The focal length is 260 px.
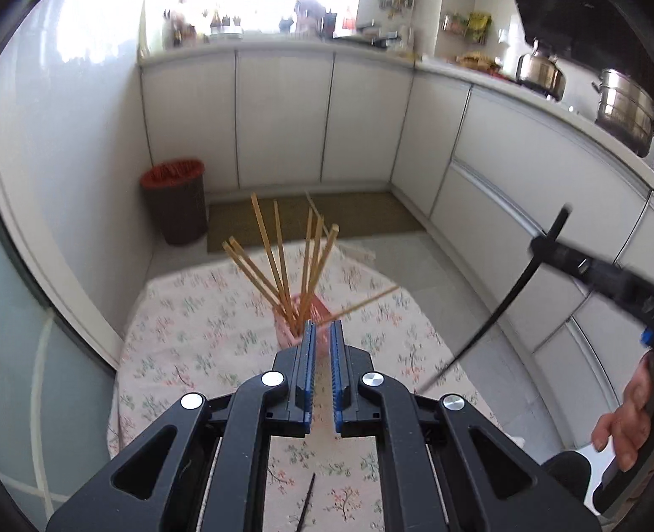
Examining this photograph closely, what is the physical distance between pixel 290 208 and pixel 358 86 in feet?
2.17

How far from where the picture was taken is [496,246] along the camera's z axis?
2.532 ft

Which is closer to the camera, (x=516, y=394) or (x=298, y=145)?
(x=516, y=394)

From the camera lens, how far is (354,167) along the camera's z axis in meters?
1.27

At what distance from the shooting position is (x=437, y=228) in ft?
3.64

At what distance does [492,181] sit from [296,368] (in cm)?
93.1

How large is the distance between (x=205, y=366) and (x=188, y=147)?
0.95 metres

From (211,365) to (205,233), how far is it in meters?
0.78

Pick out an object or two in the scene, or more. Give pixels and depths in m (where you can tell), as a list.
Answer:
- red liner (173, 174): 0.903 m
- pink perforated holder (289, 326): 0.372 m
- floral cloth (198, 326): 0.433 m
- black chopstick (304, 511)

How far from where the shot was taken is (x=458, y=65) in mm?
944

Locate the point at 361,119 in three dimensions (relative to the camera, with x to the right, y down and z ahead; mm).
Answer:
(162, -687, 1075)

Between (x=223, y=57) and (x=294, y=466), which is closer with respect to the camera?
(x=294, y=466)

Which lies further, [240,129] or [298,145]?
[298,145]

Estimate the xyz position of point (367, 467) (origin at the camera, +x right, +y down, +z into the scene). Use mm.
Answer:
(60, 295, 293)

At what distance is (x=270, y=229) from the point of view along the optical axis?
1086mm

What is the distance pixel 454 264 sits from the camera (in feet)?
3.46

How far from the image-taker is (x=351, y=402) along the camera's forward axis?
0.236 feet

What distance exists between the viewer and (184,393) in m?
0.34
